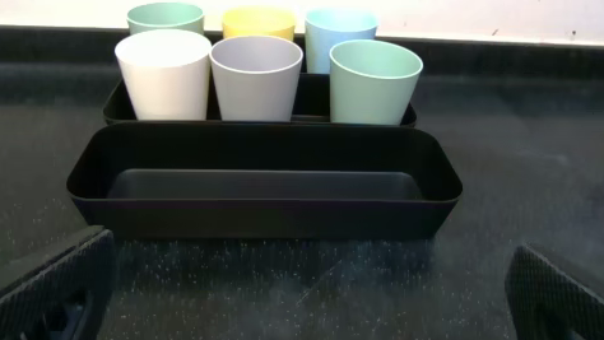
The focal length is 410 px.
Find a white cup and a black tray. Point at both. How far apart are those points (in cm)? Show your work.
White cup: pixel (162, 54), depth ≈ 36.5 cm
Black tray: pixel (170, 181), depth ≈ 33.2 cm
Offset across the image ≈ 11.0 cm
Depth offset = 36.5 - 33.2 = 3.3 cm
Straight-line distance = √(offset across the image² + depth offset²) = √(11.0² + 3.3²) = 11.5 cm
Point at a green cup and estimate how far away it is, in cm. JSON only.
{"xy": [357, 57], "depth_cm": 36.8}
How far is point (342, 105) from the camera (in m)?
0.343
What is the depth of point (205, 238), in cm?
28.6
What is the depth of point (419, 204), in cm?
26.6
